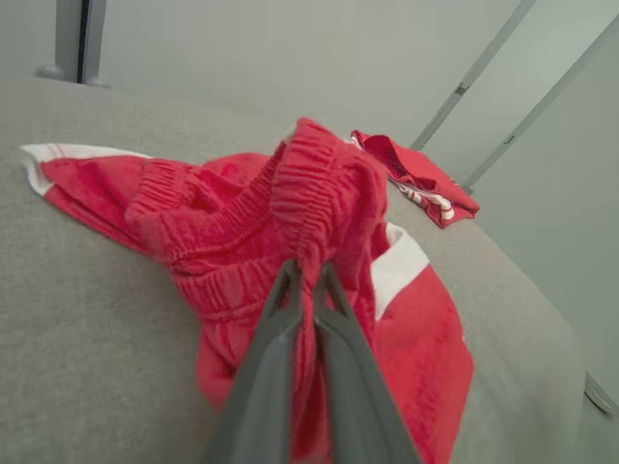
Pixel 548,376 — depth, in centimetres? Tell me briefly.

I'd say 30.0 centimetres.

How far apart are pixel 528,137 and pixel 104,229 in real space, point to point, in centimetres? Tell me briefly.

I get 128.9 centimetres.

Any garment in view? Write 1 for yes and 0 for no.

1

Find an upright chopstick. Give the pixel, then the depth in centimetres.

I don't see any upright chopstick in this image.

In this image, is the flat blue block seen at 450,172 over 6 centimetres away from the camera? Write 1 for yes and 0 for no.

No flat blue block in view, so I can't say.

